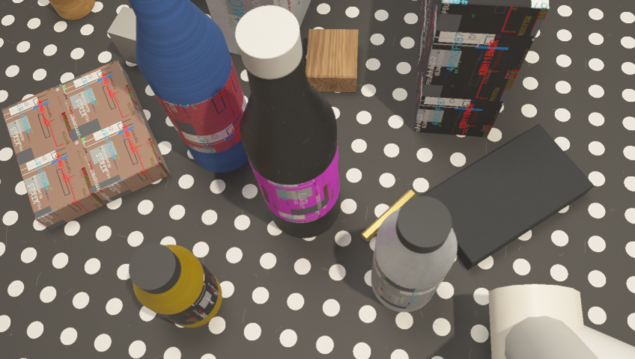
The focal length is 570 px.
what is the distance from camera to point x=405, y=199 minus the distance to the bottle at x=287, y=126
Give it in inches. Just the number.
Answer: 6.0
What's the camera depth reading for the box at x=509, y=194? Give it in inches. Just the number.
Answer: 17.7
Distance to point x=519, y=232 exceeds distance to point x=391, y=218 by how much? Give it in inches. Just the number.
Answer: 3.3
